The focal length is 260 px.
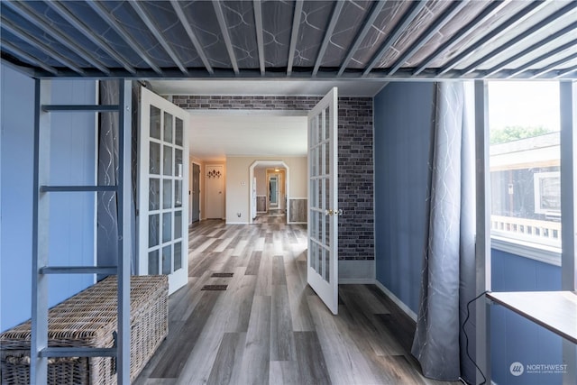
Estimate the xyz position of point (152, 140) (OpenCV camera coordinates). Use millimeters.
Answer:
(-1431, -551, 2742)

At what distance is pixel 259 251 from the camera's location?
504 cm

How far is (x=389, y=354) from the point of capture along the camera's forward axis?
188cm

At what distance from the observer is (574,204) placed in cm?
125

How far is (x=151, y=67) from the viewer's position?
1.17 m

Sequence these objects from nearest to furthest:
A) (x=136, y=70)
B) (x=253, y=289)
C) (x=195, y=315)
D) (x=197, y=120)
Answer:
(x=136, y=70)
(x=195, y=315)
(x=253, y=289)
(x=197, y=120)

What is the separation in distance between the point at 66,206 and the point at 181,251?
5.16 feet

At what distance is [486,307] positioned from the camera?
4.42ft

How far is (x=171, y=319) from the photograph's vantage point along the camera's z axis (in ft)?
7.80

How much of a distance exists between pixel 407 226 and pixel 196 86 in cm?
280

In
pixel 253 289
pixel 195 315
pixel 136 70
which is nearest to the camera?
pixel 136 70

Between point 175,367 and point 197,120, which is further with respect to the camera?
point 197,120

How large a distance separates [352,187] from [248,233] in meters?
4.42

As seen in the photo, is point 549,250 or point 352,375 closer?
point 549,250

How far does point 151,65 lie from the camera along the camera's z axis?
1.12m

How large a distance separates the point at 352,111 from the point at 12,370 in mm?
3555

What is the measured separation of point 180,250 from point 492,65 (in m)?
3.29

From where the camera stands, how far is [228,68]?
4.01 ft

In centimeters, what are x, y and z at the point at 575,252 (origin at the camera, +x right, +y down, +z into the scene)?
(136, 28, 123)

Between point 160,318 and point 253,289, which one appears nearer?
point 160,318

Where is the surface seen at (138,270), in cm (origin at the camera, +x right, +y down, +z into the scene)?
(-147, 77, 254)

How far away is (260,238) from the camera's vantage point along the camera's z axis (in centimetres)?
637

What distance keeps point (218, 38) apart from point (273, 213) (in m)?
12.3
